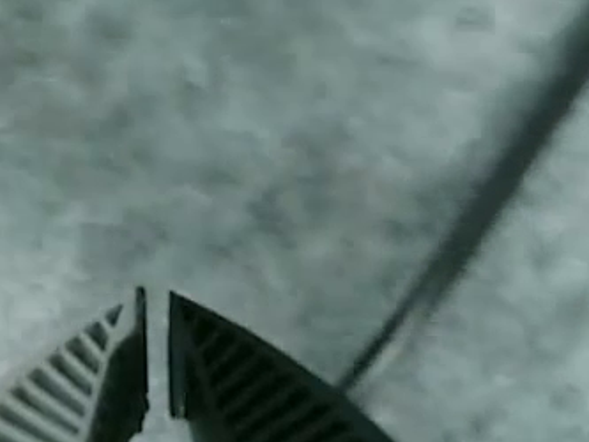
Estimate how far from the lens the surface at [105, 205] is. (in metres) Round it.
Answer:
0.13
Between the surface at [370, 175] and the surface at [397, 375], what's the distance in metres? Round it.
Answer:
0.04
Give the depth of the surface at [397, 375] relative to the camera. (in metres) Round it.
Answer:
0.14
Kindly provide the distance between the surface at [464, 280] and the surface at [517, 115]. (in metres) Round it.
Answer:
0.03
